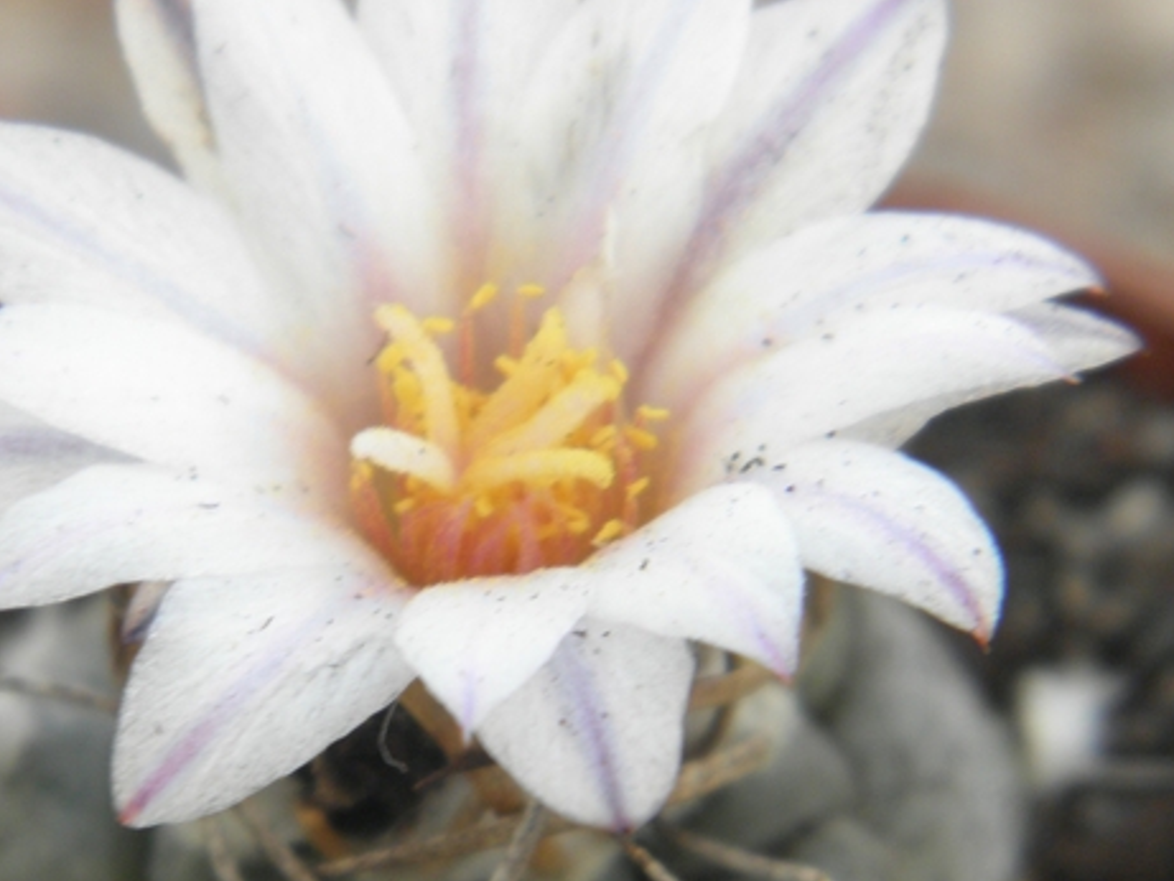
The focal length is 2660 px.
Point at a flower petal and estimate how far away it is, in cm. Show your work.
Pixel: (859, 283)
Edge pixels: (676, 329), (1078, 258)
Size in the image = sqrt((1078 - 676)^2 + (329 - 258)^2) = 408 px
True size: about 1.1 cm
Depth = focal length * true size / size in the image = 2660 * 1.1 / 408 = 7.2 cm
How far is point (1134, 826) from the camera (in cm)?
10.6
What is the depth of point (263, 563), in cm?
6.5
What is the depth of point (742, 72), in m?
0.072
